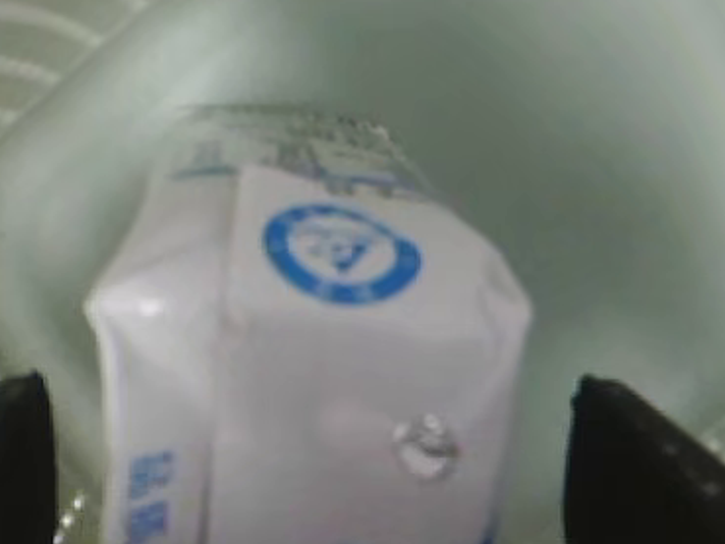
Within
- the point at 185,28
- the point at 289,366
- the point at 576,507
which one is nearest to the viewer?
the point at 289,366

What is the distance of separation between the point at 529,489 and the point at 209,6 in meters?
0.119

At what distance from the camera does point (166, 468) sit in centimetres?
8.7

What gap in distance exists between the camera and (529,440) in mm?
207

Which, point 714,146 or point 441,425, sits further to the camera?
point 714,146

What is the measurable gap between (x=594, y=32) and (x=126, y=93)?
8.9 centimetres

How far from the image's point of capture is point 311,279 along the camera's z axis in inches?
3.34

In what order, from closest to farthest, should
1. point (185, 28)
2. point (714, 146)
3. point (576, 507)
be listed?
point (576, 507) → point (185, 28) → point (714, 146)

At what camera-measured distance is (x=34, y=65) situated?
0.506 ft

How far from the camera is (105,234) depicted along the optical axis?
18.5 centimetres

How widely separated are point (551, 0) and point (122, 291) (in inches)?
4.89

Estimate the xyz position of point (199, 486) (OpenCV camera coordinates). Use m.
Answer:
(-0.015, 0.019, 0.088)

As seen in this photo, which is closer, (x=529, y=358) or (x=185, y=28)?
(x=185, y=28)

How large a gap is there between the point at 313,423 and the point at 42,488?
0.150ft

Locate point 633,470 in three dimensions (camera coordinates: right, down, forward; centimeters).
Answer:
(2.7, 2.0, 10.2)

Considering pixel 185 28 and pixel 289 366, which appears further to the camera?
pixel 185 28

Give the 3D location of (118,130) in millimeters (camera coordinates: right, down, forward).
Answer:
(-46, -27, 178)

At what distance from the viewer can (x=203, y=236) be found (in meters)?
0.091

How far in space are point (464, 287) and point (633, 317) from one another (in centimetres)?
12.3

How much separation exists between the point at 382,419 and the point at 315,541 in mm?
12

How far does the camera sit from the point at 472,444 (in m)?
0.086

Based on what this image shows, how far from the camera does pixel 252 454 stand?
0.278ft

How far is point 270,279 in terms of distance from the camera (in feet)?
0.276
